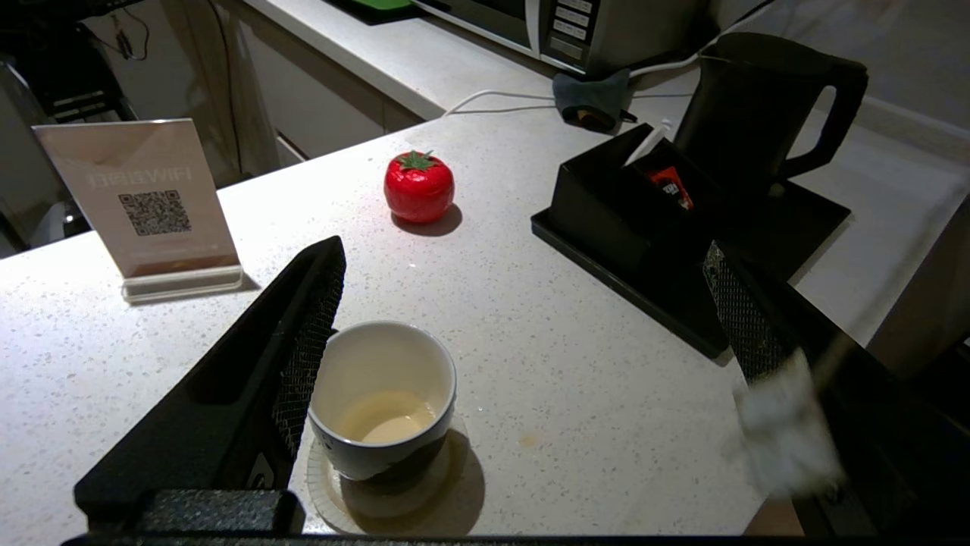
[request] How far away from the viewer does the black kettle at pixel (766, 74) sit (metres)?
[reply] 0.498 m
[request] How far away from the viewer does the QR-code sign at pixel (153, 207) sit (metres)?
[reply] 0.413 m
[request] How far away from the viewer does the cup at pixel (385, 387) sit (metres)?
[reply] 0.363 m
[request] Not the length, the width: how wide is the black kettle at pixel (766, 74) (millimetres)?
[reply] 180 mm
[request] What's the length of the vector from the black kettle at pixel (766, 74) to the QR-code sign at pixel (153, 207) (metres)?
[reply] 0.586 m
